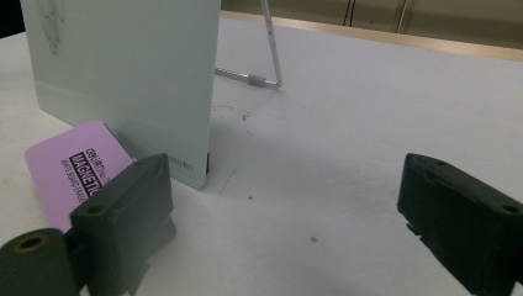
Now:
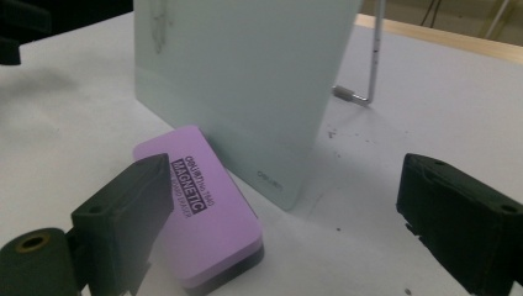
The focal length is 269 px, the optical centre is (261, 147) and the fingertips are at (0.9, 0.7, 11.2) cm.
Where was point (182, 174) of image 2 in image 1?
[81, 166]
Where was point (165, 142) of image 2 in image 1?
[64, 140]
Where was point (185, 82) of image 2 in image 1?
[85, 79]
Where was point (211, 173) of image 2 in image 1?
[113, 160]
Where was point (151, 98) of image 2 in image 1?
[52, 101]
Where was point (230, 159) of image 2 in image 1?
[137, 147]
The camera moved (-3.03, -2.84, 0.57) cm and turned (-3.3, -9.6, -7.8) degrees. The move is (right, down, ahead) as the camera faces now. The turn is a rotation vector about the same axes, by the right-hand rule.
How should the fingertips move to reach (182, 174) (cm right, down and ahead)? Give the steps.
Same point in image 1: (81, 166)
Lens distortion: small
With the camera's turn undone = (81, 166) rotated by (3.3, 9.6, 7.8) degrees = (140, 130)
Parallax in y = 130 - 174 = -44 px
Pixels from centre = 130 - 147 = -17 px
Depth = (focal length * move down - pixels from centre * move ahead) / parallax = (269 * (-2.84) - (-17) * 0.57) / (-44) = (-763.96 - (-9.69)) / (-44) = -754.27 / (-44) = 17.1 cm
Right of the camera = (x - centre x) * depth / focal length = (182 - 261) * 17.1 / 269 = -5.0 cm
Down from the camera = (y - centre y) * depth / focal length = (174 - 147) * 17.1 / 269 = 1.7 cm
From the fingertips = (right, down, depth) - fingertips = (-5.0, 1.7, 17.1) - (0.9, 0.7, 11.2) = (-5.9, 1.0, 5.9) cm
Between the fingers? no
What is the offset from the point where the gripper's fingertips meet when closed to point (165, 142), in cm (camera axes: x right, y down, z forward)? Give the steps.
Same point in image 1: (64, 140)
Lens distortion: small
With the camera's turn undone = (64, 140) rotated by (3.3, 9.6, 7.8) degrees = (129, 105)
Parallax in y = 105 - 142 = -37 px
Pixels from centre = 105 - 147 = -42 px
Depth = (focal length * move down - pixels from centre * move ahead) / parallax = (269 * (-2.84) - (-42) * 0.57) / (-37) = (-763.96 - (-23.94)) / (-37) = -740.02 / (-37) = 20.0 cm
Right of the camera = (x - centre x) * depth / focal length = (165 - 261) * 20.0 / 269 = -7.1 cm
Down from the camera = (y - centre y) * depth / focal length = (142 - 147) * 20.0 / 269 = -0.4 cm
From the fingertips = (right, down, depth) - fingertips = (-7.1, -0.4, 20.0) - (0.9, 0.7, 11.2) = (-8.0, -1.1, 8.8) cm
Between the fingers? no
